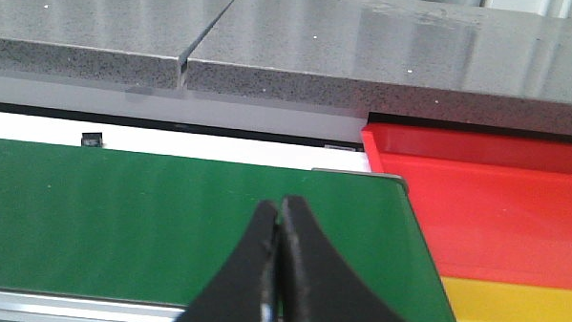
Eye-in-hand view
### sideways offset the red tray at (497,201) vs gripper
Use millimeters.
223 mm to the right

